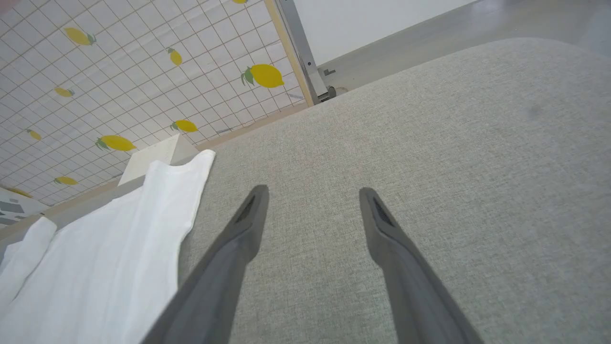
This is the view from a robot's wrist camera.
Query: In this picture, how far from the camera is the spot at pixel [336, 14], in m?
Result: Maybe 0.777 metres.
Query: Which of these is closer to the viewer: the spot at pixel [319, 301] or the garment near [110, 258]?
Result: The spot at pixel [319, 301] is in front.
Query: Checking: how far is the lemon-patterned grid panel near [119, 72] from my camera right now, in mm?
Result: 653 millimetres from the camera.
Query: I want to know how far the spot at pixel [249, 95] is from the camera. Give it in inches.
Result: The camera is 30.0 inches from the spot at pixel [249, 95].
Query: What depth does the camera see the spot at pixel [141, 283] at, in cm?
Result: Its depth is about 18.8 centimetres.
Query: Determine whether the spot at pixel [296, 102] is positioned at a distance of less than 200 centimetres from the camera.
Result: Yes.
